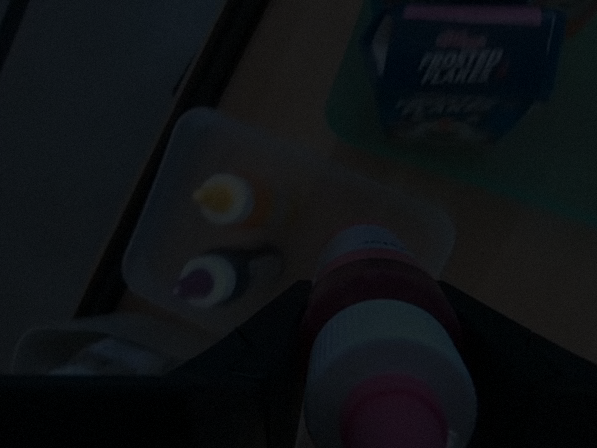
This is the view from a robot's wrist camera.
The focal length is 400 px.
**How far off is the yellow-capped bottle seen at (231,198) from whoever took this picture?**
21.5 cm

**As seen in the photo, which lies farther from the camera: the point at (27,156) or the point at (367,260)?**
the point at (27,156)

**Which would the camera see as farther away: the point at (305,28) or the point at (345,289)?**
the point at (305,28)

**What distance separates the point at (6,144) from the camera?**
143.0 cm

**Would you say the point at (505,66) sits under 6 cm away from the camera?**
no

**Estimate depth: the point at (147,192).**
32.3 cm

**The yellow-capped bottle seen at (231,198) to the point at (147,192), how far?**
13.6 cm

